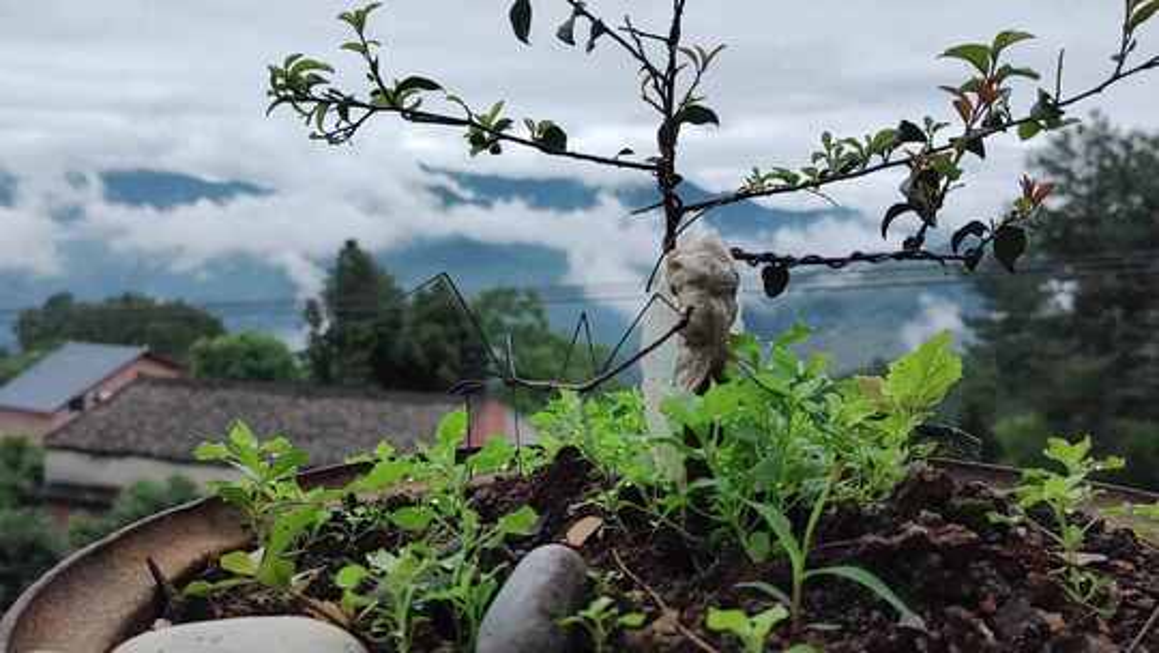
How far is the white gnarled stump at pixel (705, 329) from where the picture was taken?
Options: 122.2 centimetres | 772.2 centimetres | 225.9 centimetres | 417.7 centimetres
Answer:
122.2 centimetres
